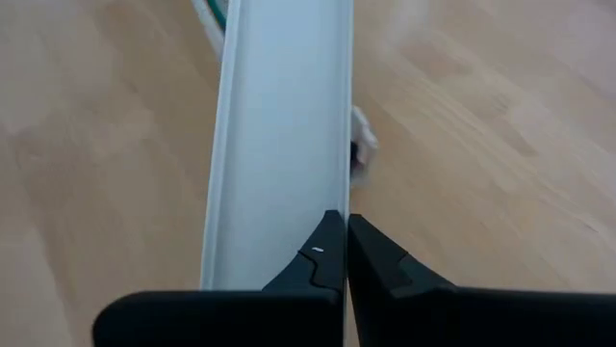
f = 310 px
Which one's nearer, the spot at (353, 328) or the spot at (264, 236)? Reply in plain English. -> The nearer one is the spot at (264, 236).
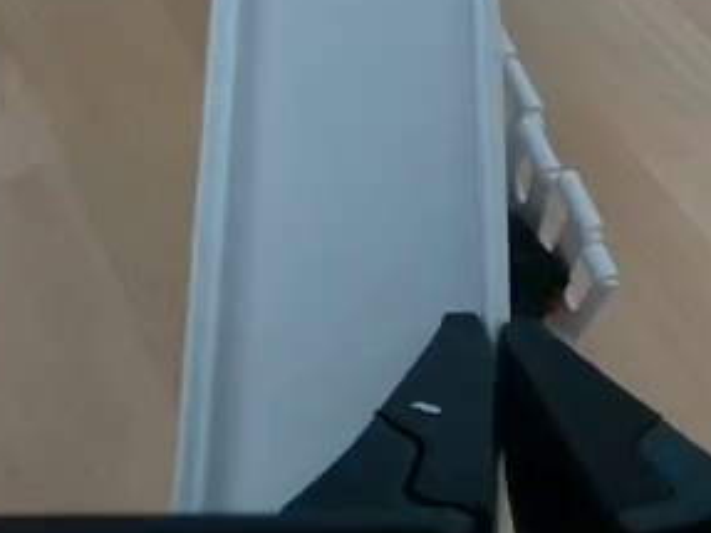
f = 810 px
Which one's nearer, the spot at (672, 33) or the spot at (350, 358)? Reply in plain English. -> The nearer one is the spot at (350, 358).
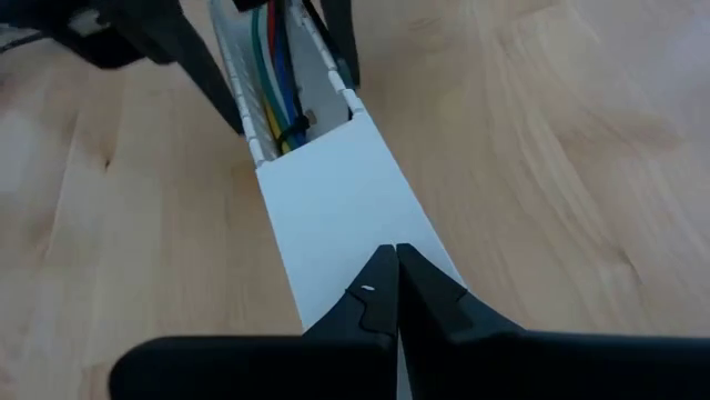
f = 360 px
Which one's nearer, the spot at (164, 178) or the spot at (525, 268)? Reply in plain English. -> The nearer one is the spot at (525, 268).
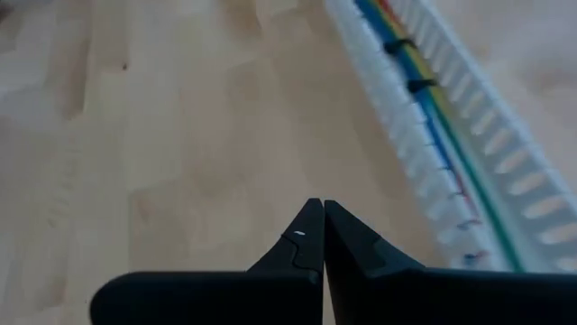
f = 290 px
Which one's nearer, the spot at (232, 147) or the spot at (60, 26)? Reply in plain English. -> The nearer one is the spot at (232, 147).
